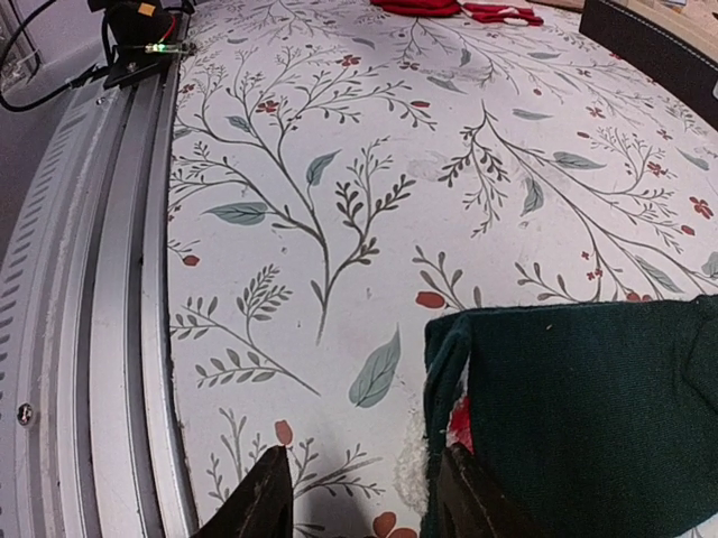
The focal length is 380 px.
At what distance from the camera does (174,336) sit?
0.453ft

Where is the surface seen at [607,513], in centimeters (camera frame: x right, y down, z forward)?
(7.2, 7.2, 7.9)

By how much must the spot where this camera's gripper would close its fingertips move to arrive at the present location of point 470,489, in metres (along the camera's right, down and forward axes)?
(0.022, -0.005, -0.024)

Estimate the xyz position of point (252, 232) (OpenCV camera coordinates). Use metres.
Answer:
(-0.048, -0.015, 0.165)

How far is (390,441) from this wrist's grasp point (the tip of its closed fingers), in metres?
0.02

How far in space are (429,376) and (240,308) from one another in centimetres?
7.7

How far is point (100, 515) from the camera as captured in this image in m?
0.10

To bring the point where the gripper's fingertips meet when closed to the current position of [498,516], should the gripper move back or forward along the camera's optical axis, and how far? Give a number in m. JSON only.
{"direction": "back", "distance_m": 0.035}

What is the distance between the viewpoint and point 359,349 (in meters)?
0.13

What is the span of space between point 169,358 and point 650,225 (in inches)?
8.83

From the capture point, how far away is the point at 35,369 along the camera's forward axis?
12.9 cm

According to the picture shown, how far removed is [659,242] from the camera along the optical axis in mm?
145

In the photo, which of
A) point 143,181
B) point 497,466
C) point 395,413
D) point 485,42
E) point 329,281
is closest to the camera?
point 497,466

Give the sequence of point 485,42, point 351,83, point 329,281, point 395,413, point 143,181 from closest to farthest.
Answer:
point 395,413 → point 329,281 → point 143,181 → point 351,83 → point 485,42

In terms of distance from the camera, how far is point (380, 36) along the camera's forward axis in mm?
281

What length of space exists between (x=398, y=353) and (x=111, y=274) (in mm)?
140

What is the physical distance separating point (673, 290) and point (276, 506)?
0.569 ft

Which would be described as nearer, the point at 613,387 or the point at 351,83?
the point at 613,387

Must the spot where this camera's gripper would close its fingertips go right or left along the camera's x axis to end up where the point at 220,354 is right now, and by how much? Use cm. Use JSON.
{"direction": "left", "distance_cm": 5.3}

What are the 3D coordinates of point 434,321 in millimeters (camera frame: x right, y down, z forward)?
(26, 19, 130)

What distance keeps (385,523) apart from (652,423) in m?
0.09

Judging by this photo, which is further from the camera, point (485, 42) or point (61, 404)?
point (485, 42)

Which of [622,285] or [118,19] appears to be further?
[118,19]

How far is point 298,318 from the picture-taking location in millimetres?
139

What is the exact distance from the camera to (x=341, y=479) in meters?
0.11

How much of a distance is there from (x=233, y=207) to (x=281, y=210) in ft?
0.08

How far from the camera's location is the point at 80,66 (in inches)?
14.30
